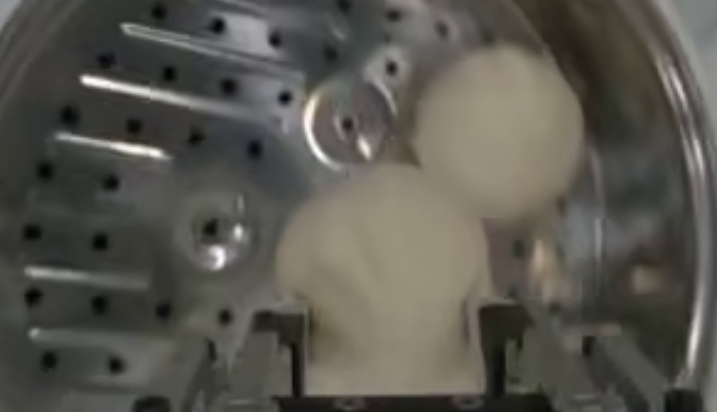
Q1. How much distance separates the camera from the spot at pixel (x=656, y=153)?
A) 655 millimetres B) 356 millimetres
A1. B) 356 millimetres

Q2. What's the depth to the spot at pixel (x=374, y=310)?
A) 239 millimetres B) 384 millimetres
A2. A) 239 millimetres

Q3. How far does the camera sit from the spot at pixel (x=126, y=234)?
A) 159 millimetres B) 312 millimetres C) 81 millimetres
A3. B) 312 millimetres

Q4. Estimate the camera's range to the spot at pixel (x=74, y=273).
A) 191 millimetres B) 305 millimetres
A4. B) 305 millimetres

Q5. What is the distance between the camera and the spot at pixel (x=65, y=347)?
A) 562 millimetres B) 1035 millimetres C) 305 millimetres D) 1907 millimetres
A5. C) 305 millimetres

